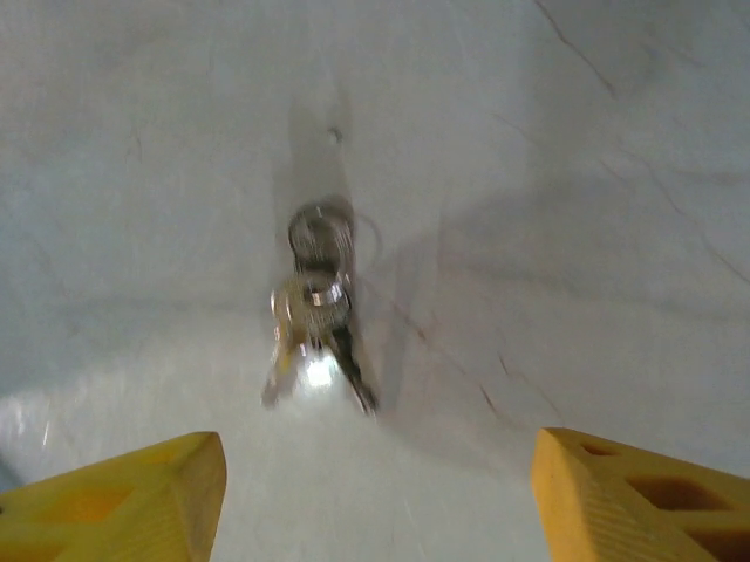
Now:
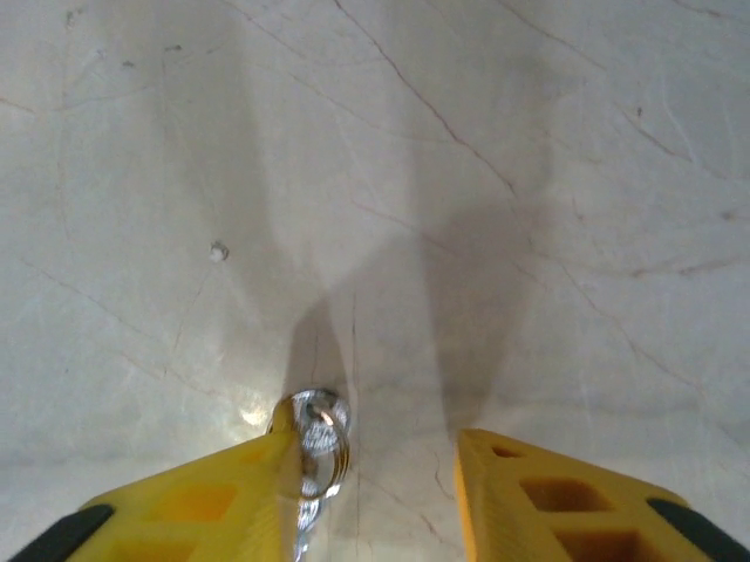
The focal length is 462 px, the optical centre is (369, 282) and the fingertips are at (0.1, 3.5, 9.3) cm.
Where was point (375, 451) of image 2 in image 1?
[448, 326]
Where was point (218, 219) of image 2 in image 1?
[337, 106]
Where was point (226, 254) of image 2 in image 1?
[340, 138]
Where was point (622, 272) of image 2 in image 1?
[711, 177]
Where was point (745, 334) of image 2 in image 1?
out of view
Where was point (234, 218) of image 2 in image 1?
[351, 105]
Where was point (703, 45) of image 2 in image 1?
out of view
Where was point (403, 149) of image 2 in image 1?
[512, 47]
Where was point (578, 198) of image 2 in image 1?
[676, 100]
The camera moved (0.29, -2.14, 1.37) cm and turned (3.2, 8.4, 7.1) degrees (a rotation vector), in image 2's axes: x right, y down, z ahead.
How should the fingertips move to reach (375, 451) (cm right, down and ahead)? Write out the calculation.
Match in image 1: (448, 326)
Lens distortion: small
Without the rotation = (448, 326) rotated by (-3.2, -8.4, -7.1) degrees = (386, 345)
Shift in y = 345 - 451 = -106 px
Pixels from centre = 345 - 282 = 63 px
Depth = (focal length × move down - pixels from centre × move ahead) / shift = (462 × (-2.14) - 63 × 1.37) / (-106) = (-988.68 - 86.31) / (-106) = -1074.99 / (-106) = 10.1 cm
Right of the camera = (x - centre x) × depth / focal length = (375 - 369) × 10.1 / 462 = 0.1 cm
Down from the camera = (y - centre y) × depth / focal length = (451 - 282) × 10.1 / 462 = 3.7 cm
From the fingertips = (right, down, depth) - fingertips = (0.1, 3.7, 10.1) - (0.1, 3.5, 9.3) = (0.0, 0.2, 0.8) cm
Between the fingers? maybe
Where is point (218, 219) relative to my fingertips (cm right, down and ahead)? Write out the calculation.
Match in image 1: (337, 106)
Lens distortion: small
Without the rotation = (337, 106) rotated by (-3.2, -8.4, -7.1) degrees = (249, 141)
Shift in y = 141 - 219 = -78 px
Pixels from centre = 141 - 282 = -141 px
Depth = (focal length × move down - pixels from centre × move ahead) / shift = (462 × (-2.14) - (-141) × 1.37) / (-78) = (-988.68 - (-193.17)) / (-78) = -795.51 / (-78) = 10.2 cm
Right of the camera = (x - centre x) × depth / focal length = (218 - 369) × 10.2 / 462 = -3.3 cm
Down from the camera = (y - centre y) × depth / focal length = (219 - 282) × 10.2 / 462 = -1.4 cm
From the fingertips = (right, down, depth) - fingertips = (-3.3, -1.4, 10.2) - (0.1, 3.5, 9.3) = (-3.4, -4.9, 0.9) cm
Between the fingers? no
